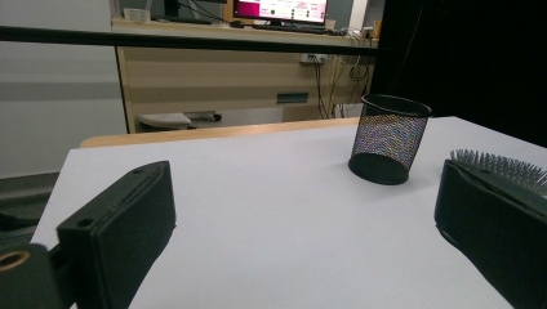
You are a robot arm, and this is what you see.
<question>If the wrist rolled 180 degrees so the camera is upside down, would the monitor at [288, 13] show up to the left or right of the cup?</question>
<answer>right</answer>
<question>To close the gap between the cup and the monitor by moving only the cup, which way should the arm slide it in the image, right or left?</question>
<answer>left</answer>
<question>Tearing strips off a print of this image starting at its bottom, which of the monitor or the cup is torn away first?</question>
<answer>the cup</answer>
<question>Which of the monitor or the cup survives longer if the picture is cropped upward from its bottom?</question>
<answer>the monitor</answer>
